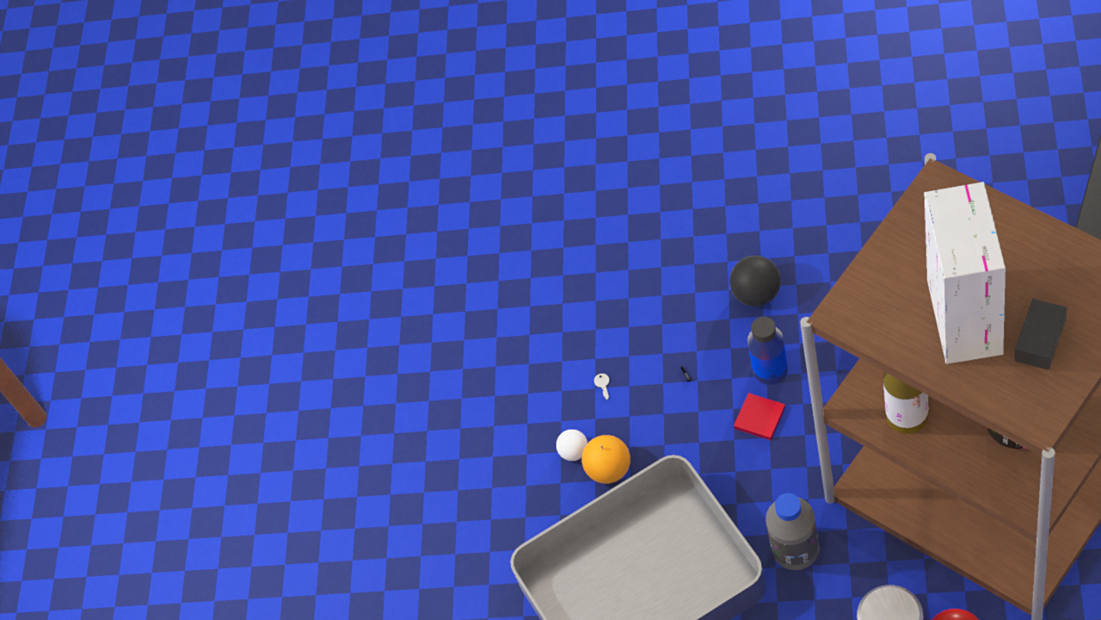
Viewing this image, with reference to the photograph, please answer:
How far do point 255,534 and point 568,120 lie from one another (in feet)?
2.411

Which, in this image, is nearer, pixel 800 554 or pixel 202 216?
pixel 800 554

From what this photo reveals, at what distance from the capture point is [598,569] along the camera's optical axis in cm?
250.4

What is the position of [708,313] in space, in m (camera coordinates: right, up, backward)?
(0.208, -0.005, -2.668)

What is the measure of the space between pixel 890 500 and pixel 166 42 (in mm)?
1336

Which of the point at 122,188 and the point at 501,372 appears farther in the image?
the point at 122,188

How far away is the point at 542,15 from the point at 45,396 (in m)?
0.899

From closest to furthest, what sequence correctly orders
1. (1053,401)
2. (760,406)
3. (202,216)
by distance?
(1053,401), (760,406), (202,216)

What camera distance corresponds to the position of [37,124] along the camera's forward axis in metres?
3.043

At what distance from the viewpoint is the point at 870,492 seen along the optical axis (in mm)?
2477

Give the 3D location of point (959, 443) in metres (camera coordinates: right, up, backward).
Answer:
(0.457, -0.148, -2.262)

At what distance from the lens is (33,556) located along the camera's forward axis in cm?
265.9

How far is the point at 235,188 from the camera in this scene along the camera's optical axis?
2.915 metres

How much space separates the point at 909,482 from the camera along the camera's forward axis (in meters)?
2.475

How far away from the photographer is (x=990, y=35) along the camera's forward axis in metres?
2.818

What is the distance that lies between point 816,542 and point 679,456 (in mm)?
199

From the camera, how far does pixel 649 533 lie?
251.7 centimetres
